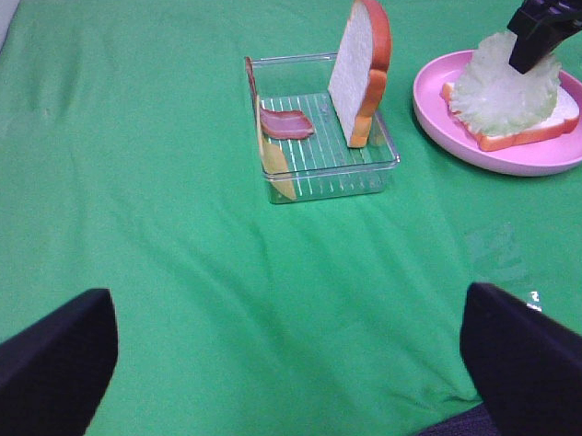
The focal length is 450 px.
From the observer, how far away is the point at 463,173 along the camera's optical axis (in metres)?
0.493

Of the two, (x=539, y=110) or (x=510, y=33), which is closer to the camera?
(x=510, y=33)

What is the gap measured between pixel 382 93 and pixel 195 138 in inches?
8.50

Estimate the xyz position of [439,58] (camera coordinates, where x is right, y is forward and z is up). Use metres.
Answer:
(0.186, 0.566, 0.200)

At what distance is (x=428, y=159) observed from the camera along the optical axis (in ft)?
1.656

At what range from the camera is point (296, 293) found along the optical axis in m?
0.402

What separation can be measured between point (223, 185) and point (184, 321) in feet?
0.502

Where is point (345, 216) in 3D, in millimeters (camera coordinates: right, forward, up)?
(55, 454, 1)

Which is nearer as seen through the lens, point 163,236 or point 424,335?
point 424,335

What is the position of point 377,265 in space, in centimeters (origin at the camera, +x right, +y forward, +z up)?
(7.9, 42.1, -4.3)

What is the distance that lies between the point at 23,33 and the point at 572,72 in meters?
0.766

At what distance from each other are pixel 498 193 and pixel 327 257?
19.8 cm

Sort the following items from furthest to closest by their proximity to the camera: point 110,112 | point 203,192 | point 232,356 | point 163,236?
point 110,112 → point 203,192 → point 163,236 → point 232,356

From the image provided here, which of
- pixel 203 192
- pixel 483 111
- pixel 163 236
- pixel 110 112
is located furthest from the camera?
pixel 110 112

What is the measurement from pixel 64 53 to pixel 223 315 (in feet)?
1.511

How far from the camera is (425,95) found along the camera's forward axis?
552mm

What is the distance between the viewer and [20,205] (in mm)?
458

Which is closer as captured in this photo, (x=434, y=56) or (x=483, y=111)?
(x=483, y=111)

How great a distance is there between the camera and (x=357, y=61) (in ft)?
1.515

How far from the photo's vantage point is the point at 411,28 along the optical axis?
672mm

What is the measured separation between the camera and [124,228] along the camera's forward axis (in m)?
0.442

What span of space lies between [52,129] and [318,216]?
33.0 cm

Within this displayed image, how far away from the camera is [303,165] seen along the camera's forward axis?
49.7 cm
